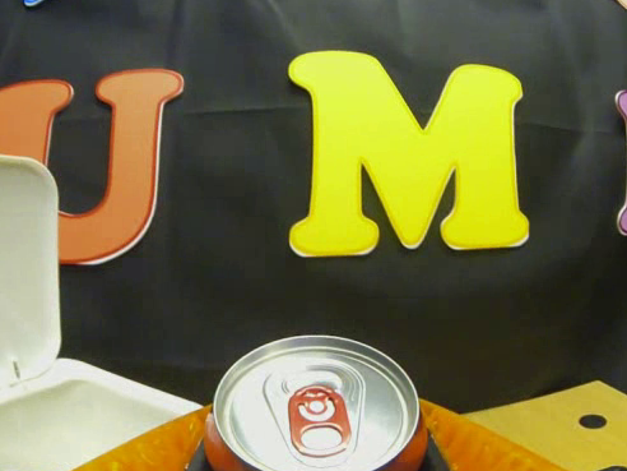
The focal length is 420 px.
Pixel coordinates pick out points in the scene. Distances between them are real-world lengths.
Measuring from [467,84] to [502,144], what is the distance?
11.0cm

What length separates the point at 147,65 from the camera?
47.3cm

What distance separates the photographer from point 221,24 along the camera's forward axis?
48.5cm

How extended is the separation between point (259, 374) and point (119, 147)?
1.485ft

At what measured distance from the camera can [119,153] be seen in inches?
18.30

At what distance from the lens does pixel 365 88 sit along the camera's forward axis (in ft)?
1.63

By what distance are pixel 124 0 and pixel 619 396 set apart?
1.16m

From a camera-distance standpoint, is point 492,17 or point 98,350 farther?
point 492,17

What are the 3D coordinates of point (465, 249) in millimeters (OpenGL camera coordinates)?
(206, -22, -524)

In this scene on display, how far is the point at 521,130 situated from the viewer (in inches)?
20.83

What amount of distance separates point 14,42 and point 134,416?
0.63 metres

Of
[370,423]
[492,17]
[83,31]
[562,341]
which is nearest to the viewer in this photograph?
[370,423]

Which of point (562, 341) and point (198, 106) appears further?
point (562, 341)

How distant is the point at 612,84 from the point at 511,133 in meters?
0.30

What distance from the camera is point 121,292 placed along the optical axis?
0.47m

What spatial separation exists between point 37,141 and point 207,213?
272 mm

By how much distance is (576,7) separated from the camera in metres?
0.56

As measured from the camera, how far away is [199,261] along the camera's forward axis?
48.1 centimetres

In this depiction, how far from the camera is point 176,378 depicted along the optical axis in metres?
0.48

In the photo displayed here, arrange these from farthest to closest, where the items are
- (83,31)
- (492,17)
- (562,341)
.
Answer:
(562,341)
(492,17)
(83,31)

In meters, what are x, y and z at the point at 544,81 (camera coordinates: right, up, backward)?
(0.372, 0.284, -0.539)

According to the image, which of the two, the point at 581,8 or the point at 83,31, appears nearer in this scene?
the point at 83,31

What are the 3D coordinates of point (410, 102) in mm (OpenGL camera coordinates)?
(129, 201, -507)
